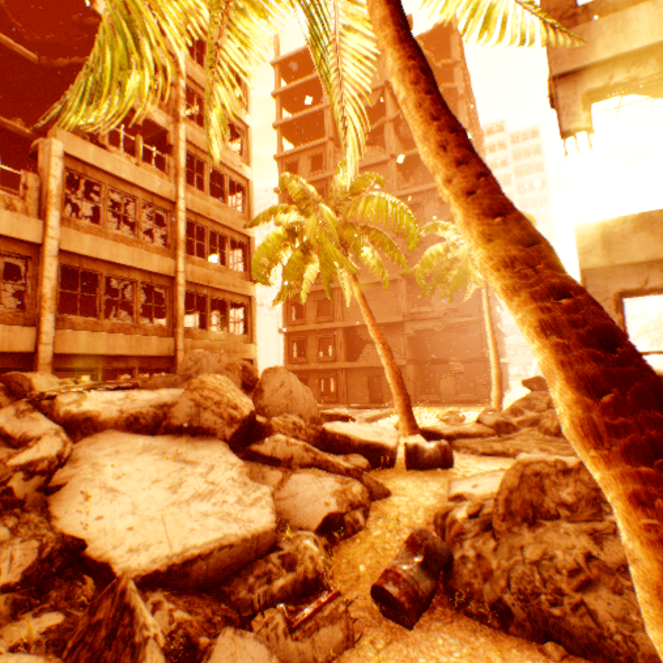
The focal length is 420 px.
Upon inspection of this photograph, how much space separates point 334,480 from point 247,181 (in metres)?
17.5

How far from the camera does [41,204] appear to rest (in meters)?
11.1

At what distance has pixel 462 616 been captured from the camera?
4.83 meters

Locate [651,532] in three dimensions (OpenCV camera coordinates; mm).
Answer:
(914, 574, 1327)

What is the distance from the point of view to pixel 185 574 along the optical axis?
4639 mm

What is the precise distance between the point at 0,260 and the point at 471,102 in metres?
41.6

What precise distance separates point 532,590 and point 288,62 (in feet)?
140

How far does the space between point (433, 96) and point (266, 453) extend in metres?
6.34

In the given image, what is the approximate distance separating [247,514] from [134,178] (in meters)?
12.9

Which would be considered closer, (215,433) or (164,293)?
(215,433)

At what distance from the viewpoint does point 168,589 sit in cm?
448

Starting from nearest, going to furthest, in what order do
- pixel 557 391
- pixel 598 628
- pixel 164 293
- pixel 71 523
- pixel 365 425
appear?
pixel 557 391 < pixel 598 628 < pixel 71 523 < pixel 365 425 < pixel 164 293

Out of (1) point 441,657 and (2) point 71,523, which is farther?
(2) point 71,523

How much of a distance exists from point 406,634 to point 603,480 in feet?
13.5

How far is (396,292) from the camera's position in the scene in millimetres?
30858

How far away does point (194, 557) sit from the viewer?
4687mm

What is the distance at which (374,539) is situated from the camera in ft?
20.3

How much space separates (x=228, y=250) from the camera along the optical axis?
1870 centimetres

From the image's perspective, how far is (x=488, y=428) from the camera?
10897 mm

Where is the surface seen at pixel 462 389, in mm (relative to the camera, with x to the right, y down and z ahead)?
(11305, 4924, 38360)

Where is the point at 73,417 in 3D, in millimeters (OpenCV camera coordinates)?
(-4739, 1566, 7397)

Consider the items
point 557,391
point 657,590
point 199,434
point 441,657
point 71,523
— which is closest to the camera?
point 657,590

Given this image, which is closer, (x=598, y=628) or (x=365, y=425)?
(x=598, y=628)
